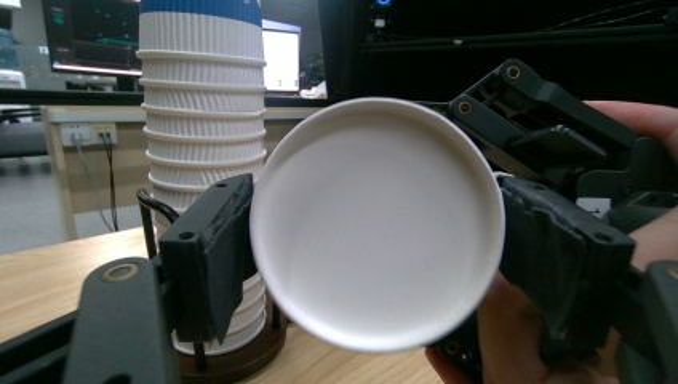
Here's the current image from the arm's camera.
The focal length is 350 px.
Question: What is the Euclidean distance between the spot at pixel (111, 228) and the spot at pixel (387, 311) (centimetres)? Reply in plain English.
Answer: Looks like 163.5 centimetres.

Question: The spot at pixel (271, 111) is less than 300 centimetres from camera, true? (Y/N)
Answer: Y

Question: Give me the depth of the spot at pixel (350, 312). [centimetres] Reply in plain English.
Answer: Looks like 9.5 centimetres.

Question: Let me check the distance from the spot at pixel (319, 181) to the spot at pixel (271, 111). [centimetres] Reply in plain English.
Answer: That's roughly 173.7 centimetres.

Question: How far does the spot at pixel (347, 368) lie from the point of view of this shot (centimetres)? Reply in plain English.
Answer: 26.1 centimetres or so.

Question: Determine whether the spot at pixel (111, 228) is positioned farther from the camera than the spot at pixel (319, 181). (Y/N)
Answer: Y

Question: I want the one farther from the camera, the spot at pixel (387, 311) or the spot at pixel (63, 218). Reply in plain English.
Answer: The spot at pixel (63, 218), it's more distant.

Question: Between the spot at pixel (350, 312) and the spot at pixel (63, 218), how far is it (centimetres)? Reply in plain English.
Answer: My estimate is 164.3 centimetres.

